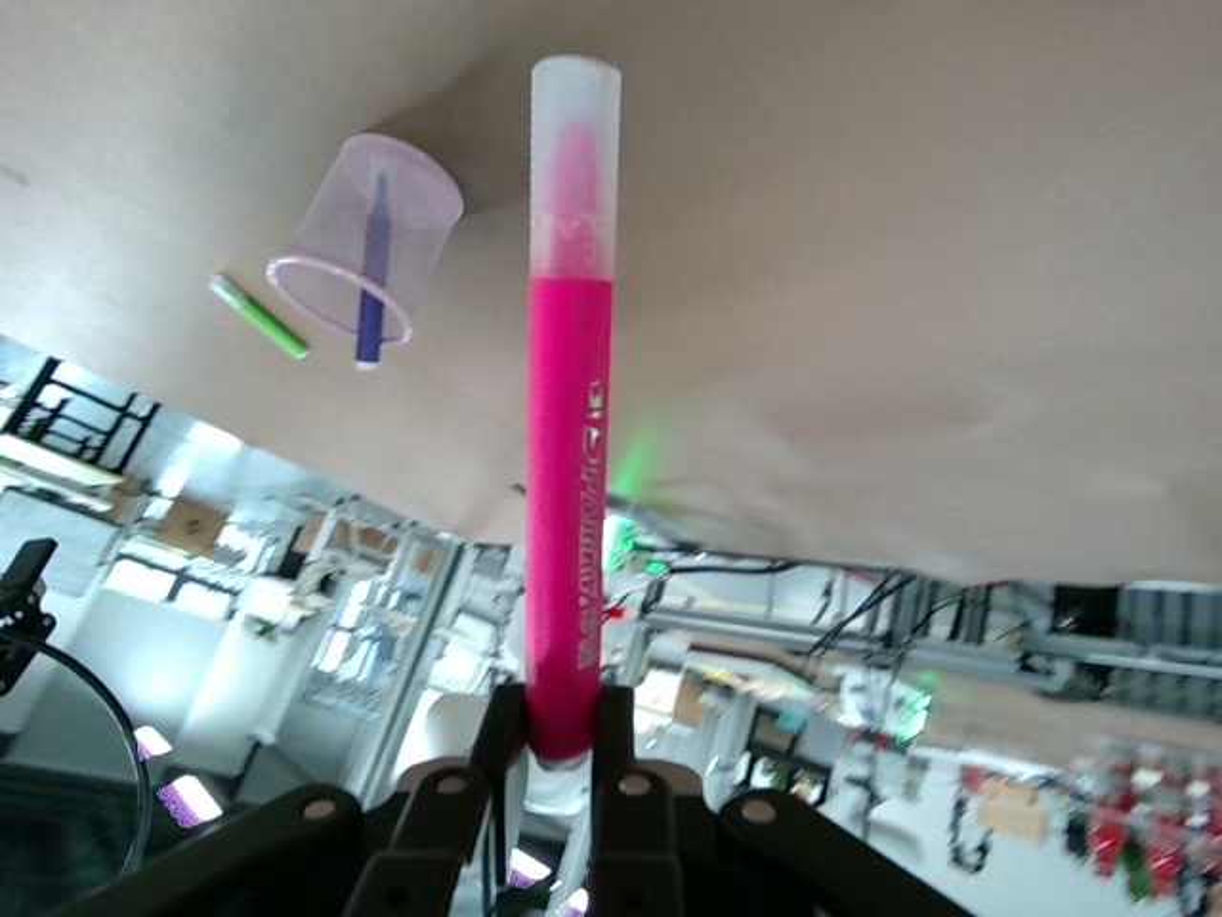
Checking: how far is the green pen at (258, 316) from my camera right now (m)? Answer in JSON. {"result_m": 0.758}
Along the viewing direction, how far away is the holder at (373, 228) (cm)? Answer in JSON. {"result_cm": 43.3}
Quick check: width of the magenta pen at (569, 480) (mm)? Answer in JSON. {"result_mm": 15}
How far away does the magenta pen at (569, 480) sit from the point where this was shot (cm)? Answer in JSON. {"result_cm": 13.4}
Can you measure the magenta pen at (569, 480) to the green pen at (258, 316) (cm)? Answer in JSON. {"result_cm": 73.6}
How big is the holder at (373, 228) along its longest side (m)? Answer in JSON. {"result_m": 0.129}
